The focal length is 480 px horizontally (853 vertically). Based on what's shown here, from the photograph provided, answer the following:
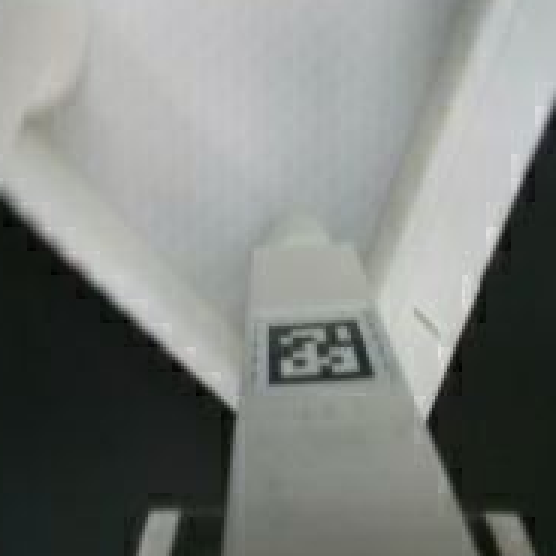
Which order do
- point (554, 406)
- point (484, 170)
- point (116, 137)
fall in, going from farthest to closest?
1. point (554, 406)
2. point (116, 137)
3. point (484, 170)

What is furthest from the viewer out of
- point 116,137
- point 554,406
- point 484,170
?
point 554,406

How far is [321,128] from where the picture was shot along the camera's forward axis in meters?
0.17

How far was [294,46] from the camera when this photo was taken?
168mm

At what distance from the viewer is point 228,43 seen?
167 mm

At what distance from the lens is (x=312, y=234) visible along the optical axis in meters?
0.17

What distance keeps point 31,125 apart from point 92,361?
0.05m

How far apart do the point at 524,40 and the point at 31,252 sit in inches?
6.70

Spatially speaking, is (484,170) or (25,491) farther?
(25,491)

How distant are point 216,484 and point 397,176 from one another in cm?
9.6

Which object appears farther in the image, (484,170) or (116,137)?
(116,137)

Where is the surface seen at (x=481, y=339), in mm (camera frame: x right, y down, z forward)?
(81, 14, 186)

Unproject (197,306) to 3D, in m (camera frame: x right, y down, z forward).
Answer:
(-0.029, 0.006, 0.174)

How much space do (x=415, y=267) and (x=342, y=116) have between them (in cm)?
4.2

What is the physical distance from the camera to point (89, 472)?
18.6 cm

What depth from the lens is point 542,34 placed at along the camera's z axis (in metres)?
0.14

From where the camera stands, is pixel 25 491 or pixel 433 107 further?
pixel 25 491

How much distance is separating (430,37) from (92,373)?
14.1 cm

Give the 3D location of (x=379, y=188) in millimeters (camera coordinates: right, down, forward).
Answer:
(37, -19, 175)

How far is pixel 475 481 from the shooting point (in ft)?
0.63

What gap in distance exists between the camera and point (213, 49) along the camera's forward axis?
16.8cm

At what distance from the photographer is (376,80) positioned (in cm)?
17.0

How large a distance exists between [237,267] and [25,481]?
9.3cm
